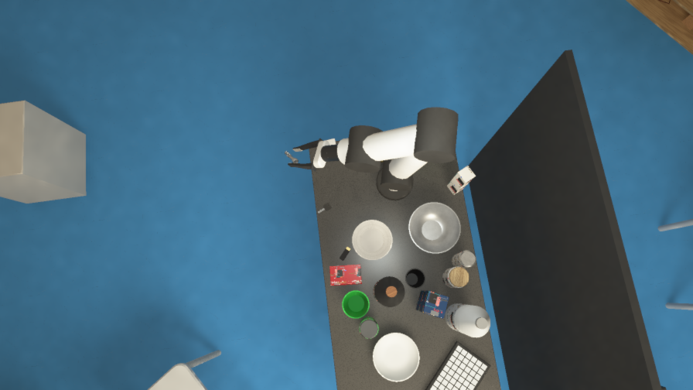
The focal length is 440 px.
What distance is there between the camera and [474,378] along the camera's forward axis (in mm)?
1445

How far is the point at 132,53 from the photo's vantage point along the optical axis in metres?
2.580

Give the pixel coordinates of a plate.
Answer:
[372, 240]

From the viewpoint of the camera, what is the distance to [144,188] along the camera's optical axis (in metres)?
2.406

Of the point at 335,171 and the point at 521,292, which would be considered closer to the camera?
the point at 335,171

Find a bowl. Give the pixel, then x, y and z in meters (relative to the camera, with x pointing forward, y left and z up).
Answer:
[435,227], at (1.563, -0.311, -0.115)

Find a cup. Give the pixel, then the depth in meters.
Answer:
[414,278], 1.529 meters

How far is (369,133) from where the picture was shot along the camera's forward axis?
1233 mm

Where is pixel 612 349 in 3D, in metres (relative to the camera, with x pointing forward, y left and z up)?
(1.172, -0.700, -0.407)

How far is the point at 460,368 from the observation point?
4.767 ft

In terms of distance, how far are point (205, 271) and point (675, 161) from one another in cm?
252.0

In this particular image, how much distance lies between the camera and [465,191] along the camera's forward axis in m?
2.338

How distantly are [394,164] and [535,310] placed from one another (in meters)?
0.836

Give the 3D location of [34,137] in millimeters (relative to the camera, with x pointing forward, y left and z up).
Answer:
(2064, 1448, 267)

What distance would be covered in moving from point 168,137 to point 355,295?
1534mm

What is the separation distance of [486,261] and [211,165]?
152.7 centimetres

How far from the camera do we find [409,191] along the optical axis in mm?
1564

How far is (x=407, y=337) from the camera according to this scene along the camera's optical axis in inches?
57.63

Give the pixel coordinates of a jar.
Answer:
[455, 277]

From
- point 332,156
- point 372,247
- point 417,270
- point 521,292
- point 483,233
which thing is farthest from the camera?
point 483,233
